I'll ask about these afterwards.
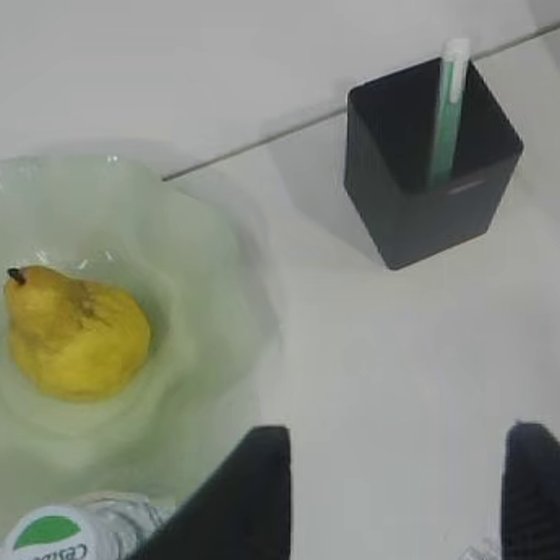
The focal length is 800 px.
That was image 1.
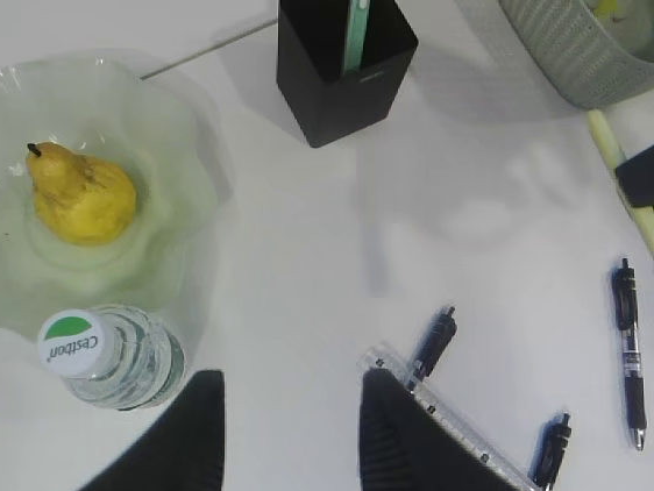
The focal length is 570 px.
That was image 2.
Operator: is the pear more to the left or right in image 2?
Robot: left
